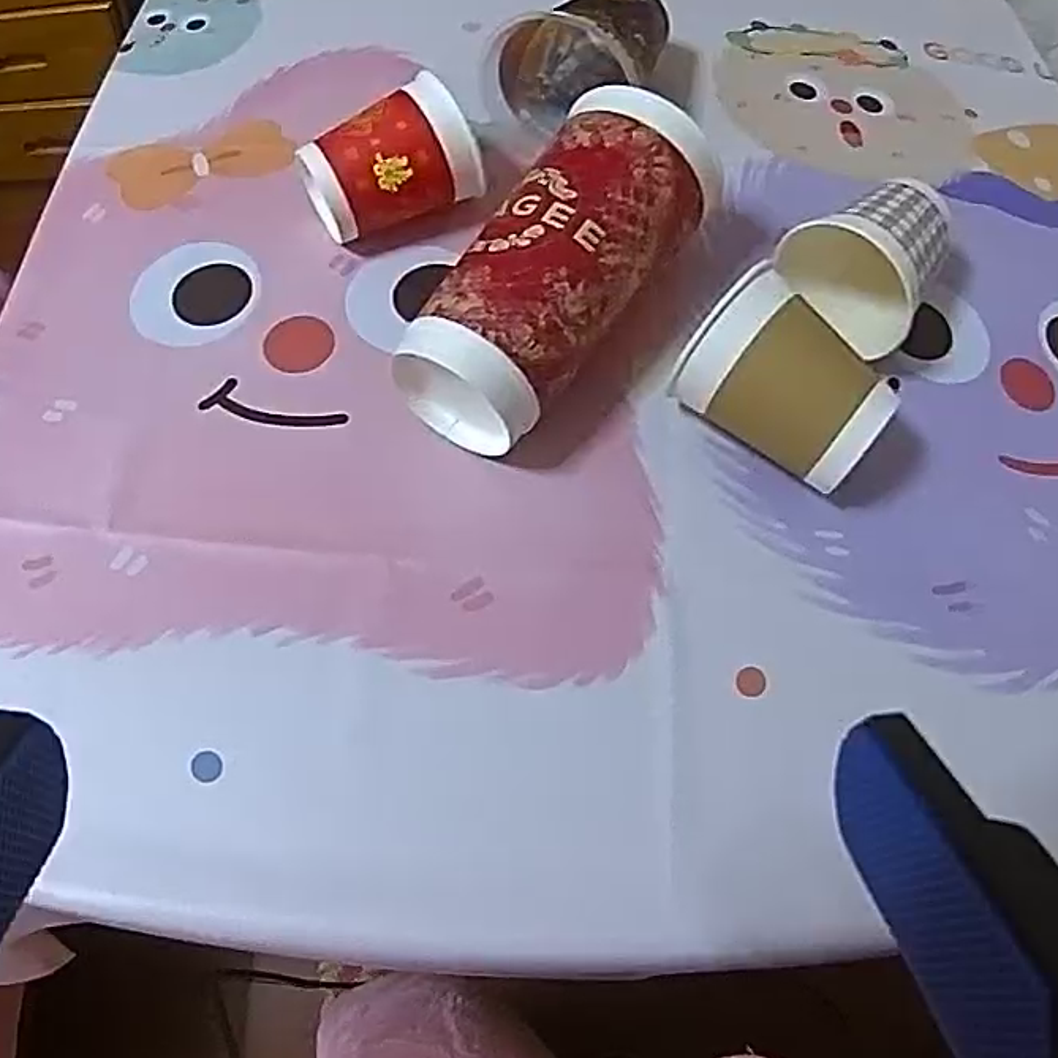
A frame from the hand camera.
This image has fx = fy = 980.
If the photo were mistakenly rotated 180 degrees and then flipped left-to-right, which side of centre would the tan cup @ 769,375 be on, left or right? right
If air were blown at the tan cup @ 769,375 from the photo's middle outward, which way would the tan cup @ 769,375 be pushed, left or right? right
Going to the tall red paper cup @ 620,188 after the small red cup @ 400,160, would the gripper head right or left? right
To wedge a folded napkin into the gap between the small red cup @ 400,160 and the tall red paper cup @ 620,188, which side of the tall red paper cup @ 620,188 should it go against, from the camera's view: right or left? left
